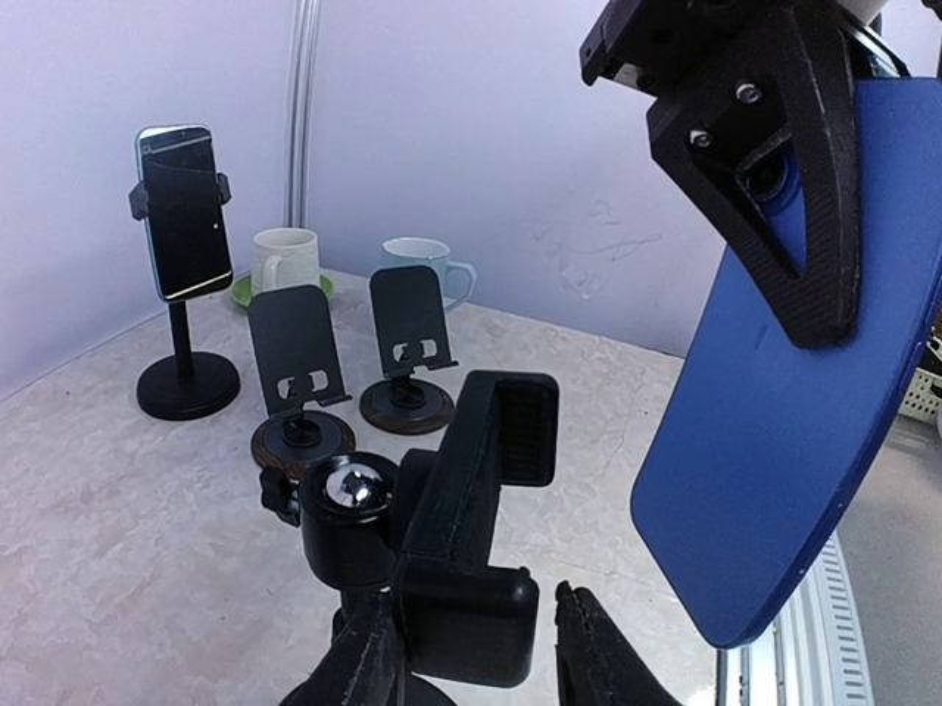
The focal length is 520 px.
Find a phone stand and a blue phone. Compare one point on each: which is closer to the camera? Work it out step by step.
Phone stand: at (401, 405), depth ~ 50.3 cm
Blue phone: at (773, 430), depth ~ 11.0 cm
Compare the depths: 11.0 < 50.3
Closer to the camera: blue phone
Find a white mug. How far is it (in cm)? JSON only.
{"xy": [286, 261], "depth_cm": 64.3}
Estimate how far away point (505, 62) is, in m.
0.690
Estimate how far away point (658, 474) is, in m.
0.154
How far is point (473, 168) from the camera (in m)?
0.774
